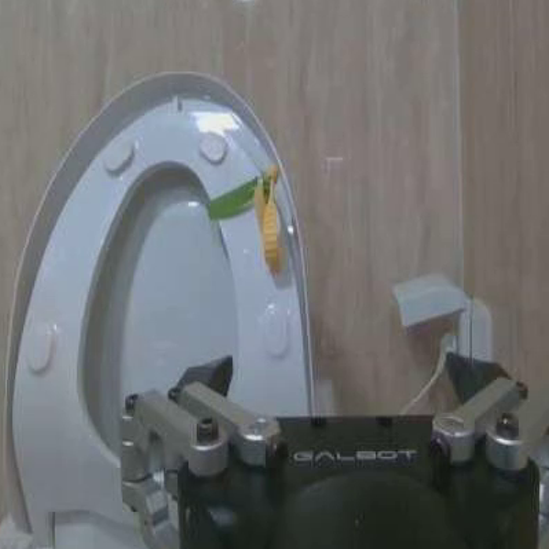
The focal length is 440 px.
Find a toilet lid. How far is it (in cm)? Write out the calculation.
Pixel: (147, 288)
Edge pixels: (12, 307), (304, 287)
Apparent size = √((304 − 12)² + (307 − 287)²) = 293 px
Physical size ≈ 38.2 cm
Distance from the camera = focal length × physical size / apparent size = 440 × 38.2 / 293 = 57.4 cm
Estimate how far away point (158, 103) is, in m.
0.67
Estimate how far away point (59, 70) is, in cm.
88.4
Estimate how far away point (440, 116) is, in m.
0.89
